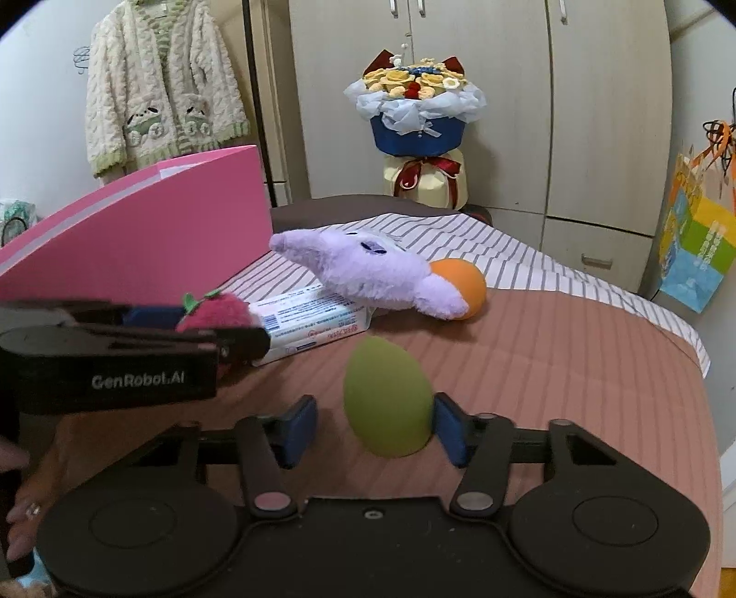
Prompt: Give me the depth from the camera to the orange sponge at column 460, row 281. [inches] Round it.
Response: 8 inches

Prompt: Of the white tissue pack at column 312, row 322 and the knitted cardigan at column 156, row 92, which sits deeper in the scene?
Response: The knitted cardigan

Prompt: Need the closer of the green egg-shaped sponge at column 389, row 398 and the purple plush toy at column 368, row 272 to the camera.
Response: The green egg-shaped sponge

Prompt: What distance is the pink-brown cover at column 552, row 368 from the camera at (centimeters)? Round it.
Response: 19 centimeters

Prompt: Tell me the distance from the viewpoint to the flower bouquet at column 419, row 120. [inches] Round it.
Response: 22 inches

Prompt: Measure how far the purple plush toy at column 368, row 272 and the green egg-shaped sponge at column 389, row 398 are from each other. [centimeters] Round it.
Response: 8 centimeters

